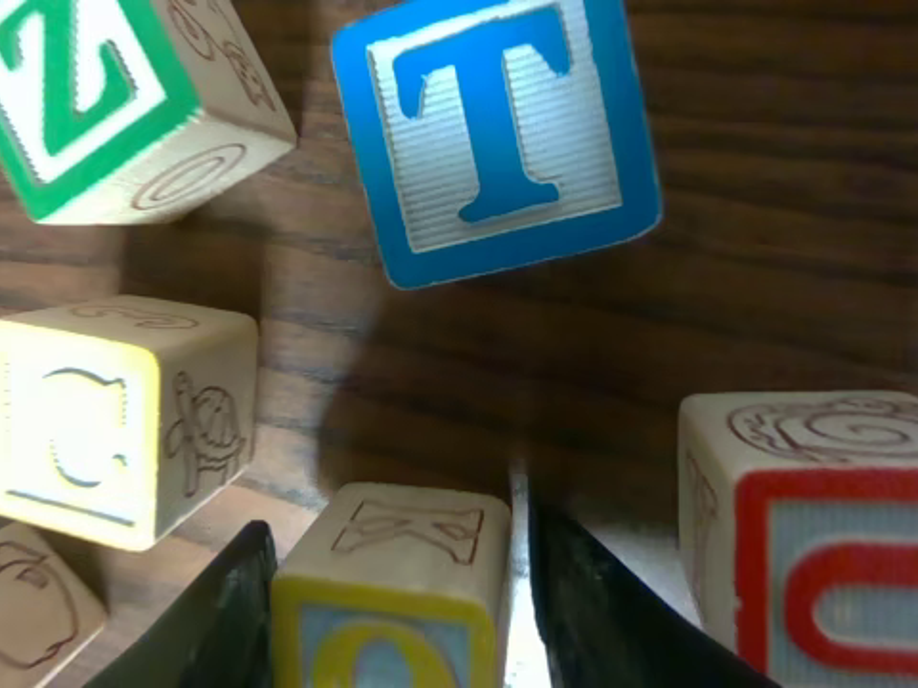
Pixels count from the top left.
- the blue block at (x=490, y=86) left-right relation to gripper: right
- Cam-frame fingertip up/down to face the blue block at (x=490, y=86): up
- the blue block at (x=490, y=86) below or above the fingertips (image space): above
